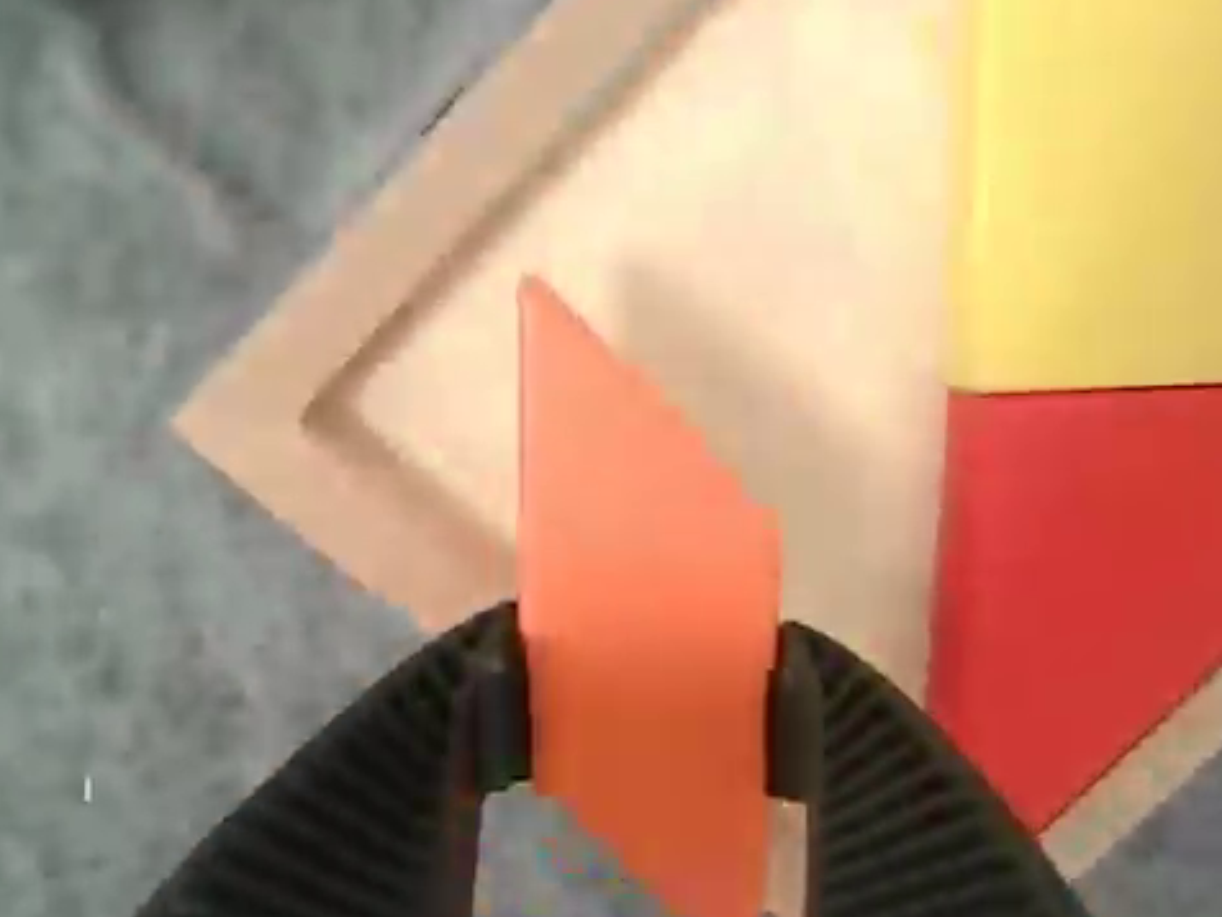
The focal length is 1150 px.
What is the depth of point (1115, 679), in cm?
14.4
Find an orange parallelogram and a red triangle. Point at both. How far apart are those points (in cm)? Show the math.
Orange parallelogram: at (640, 597), depth: about 12.0 cm
Red triangle: at (1123, 548), depth: about 14.0 cm
Difference across the image: about 5.7 cm
Depth difference = 14.0 - 12.0 = 2.0 cm
Straight-line distance = sqrt(difference across the image^2 + depth difference^2) = sqrt(5.7^2 + 2.0^2) = 6.0 cm
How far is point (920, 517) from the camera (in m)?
0.143
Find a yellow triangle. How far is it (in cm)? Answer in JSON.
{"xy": [1148, 188], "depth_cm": 12.9}
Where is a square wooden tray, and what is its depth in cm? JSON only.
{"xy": [278, 401], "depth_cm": 12.4}
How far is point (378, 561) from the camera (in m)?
0.131
